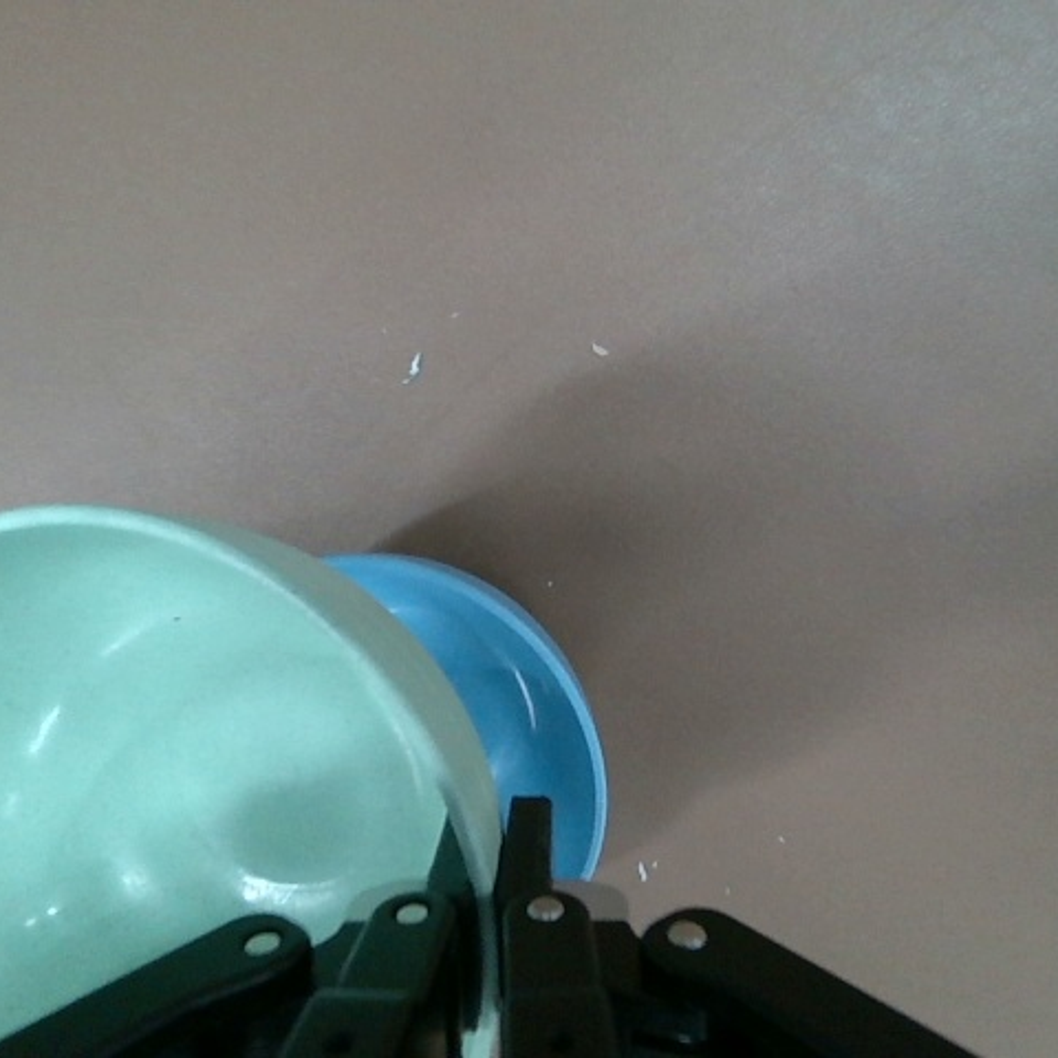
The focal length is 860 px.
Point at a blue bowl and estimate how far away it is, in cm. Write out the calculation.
Location: (514, 682)
Opposite edges: (411, 558), (602, 836)
Apparent size = √((602 - 411)² + (836 - 558)²) = 337 px
Real size ≈ 9.8 cm
Depth = focal length × real size / apparent size = 860 × 9.8 / 337 = 25.0 cm
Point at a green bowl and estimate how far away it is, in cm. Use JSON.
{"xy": [137, 728], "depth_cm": 18.8}
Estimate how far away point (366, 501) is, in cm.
27.6
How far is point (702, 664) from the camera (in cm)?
27.1
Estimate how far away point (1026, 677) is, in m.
0.257
